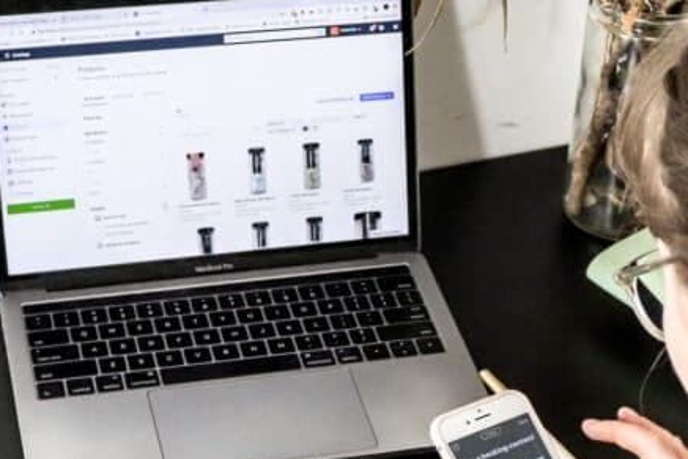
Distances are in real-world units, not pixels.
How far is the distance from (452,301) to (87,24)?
37 centimetres

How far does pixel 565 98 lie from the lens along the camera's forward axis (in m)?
1.56

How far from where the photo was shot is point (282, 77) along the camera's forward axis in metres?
1.31

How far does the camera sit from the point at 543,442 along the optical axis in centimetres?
116

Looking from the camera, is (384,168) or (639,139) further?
(384,168)

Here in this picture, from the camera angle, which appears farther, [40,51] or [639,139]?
[40,51]

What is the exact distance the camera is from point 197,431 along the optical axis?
121cm

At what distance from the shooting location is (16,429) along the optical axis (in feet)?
4.00

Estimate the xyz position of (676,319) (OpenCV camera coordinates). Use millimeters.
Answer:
(196, 53, 936)

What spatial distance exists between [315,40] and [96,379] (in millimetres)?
321

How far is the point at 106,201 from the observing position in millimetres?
1310

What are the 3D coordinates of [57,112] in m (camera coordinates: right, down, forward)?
(-0.22, -0.09, 1.28)

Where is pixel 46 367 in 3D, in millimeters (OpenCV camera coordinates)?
(-226, 106, 1255)

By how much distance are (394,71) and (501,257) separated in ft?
0.66

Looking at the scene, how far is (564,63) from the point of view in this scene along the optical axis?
1.53m

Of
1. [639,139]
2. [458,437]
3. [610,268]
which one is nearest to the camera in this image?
[639,139]

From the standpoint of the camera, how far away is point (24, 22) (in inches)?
49.7

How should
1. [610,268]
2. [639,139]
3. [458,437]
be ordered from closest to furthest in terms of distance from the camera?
[639,139] < [458,437] < [610,268]

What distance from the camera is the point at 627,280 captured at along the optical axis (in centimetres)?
97

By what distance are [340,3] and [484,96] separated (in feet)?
0.81

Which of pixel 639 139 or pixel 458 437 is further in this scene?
pixel 458 437

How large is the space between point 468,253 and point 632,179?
0.51 metres

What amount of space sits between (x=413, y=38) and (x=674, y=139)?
53 centimetres
